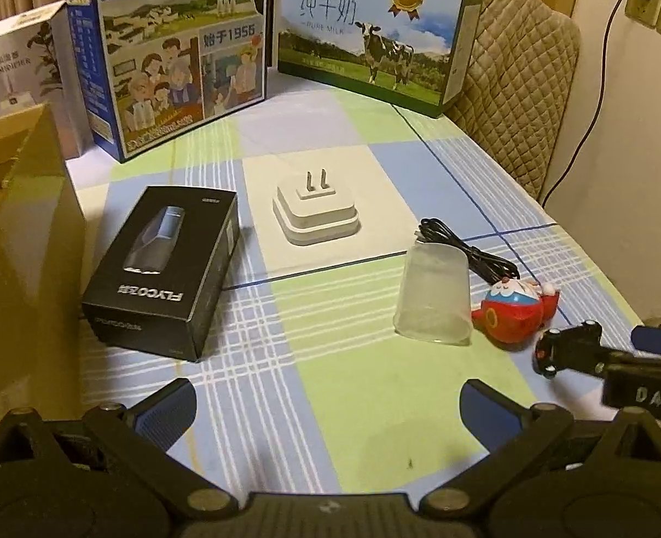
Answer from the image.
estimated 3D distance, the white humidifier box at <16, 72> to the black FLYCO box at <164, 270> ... 0.31 m
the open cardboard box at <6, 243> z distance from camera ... 0.15 m
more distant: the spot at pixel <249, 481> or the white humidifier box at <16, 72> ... The white humidifier box at <16, 72>
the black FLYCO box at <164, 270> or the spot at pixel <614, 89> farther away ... The spot at pixel <614, 89>
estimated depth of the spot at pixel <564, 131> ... 0.82 m
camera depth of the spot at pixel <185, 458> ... 0.21 m
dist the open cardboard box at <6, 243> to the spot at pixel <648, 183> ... 0.96 m
